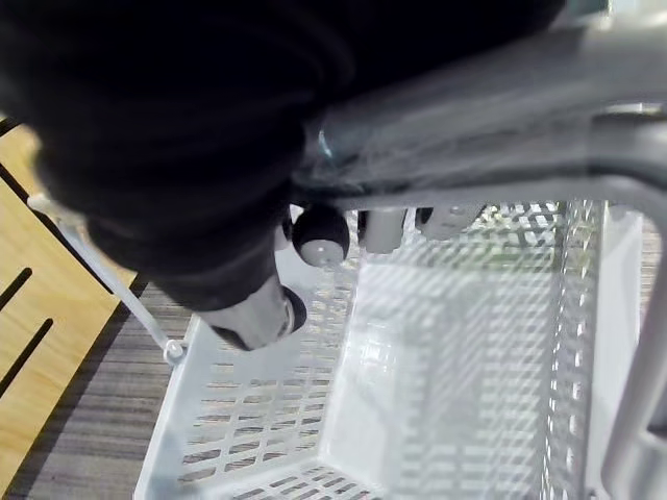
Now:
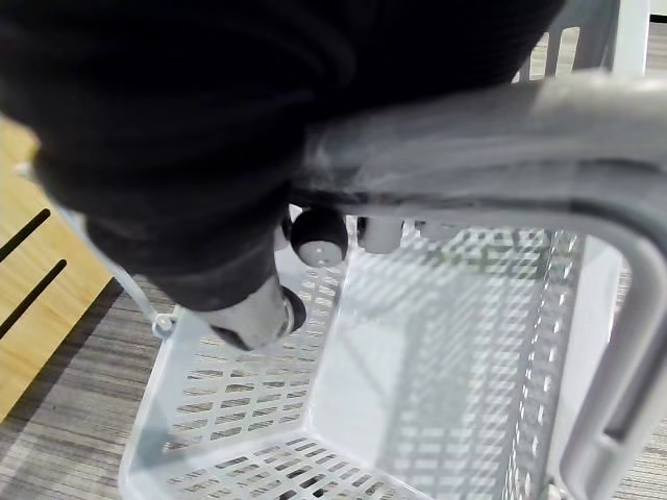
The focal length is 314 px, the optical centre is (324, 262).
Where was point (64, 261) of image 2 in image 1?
[50, 321]
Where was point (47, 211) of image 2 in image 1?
[28, 270]
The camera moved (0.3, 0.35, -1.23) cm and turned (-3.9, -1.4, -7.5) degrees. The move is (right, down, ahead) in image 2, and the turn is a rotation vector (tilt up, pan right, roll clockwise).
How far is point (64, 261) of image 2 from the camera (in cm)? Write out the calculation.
Match in image 1: (50, 321)
Lens distortion: small
Corrected for the turn = (50, 321) rotated by (3.9, 1.4, 7.5) degrees = (61, 264)
Shift in x = 61 − 64 = -3 px, too small to triangulate
Depth ≈ 61.4 cm
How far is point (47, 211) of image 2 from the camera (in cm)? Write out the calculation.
Match in image 1: (28, 270)
Lens distortion: small
Corrected for the turn = (28, 270) rotated by (3.9, 1.4, 7.5) degrees = (44, 211)
Shift in x = 44 − 47 = -3 px, too small to triangulate
Depth ≈ 55.8 cm
